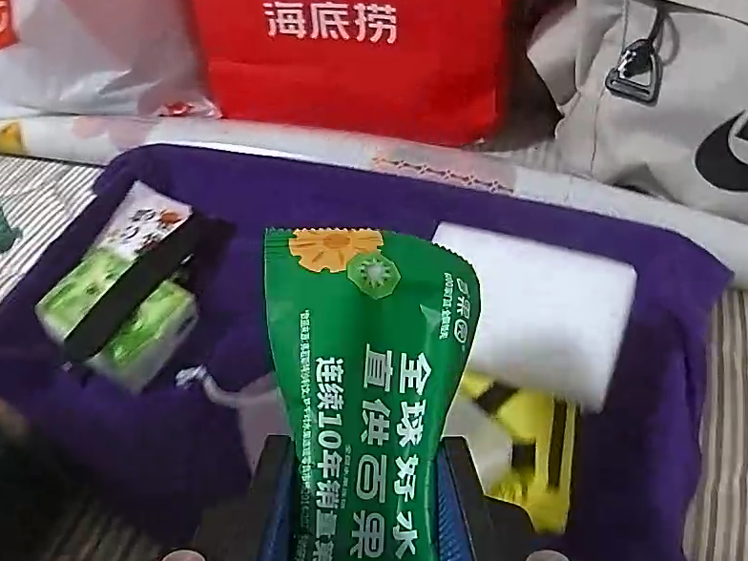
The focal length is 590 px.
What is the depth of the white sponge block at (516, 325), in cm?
21.8
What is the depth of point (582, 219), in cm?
29.5
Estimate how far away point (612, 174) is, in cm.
32.7
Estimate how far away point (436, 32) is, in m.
0.342
